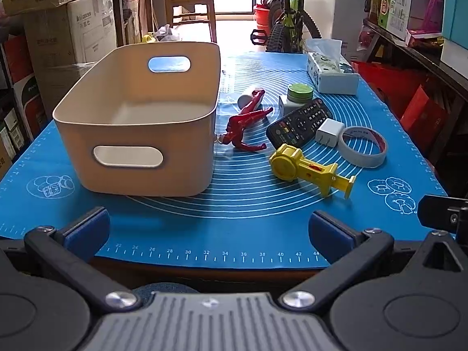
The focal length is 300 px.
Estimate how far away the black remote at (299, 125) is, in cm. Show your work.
Physical size ≈ 5.3 cm
Edges: (291, 112), (309, 141)
Size in pixels = √((309 − 291)² + (141 − 112)²) = 34 px
Distance = focal length × physical size ÷ size in pixels = 300 × 5.3 ÷ 34 = 46.8 cm
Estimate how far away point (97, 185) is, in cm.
36.2
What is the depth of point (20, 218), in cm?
33.5
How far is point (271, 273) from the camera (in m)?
0.282
